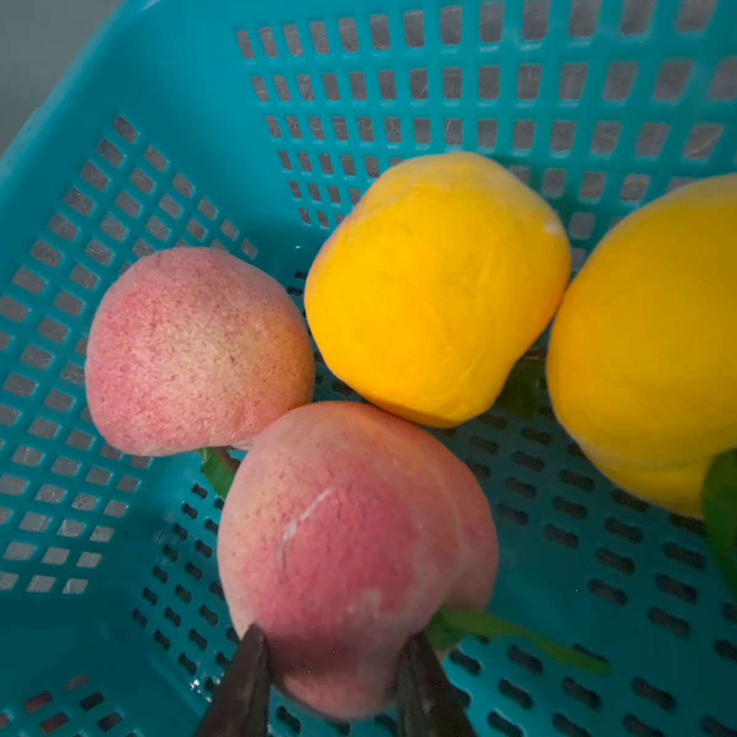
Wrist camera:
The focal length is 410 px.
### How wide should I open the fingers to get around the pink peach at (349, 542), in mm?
I'd estimate 57 mm.

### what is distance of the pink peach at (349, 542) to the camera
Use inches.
Somewhere near 3.4 in.

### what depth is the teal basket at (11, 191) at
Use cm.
Estimated at 13.4 cm.

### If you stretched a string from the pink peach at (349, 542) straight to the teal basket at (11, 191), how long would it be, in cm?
Approximately 14.7 cm.

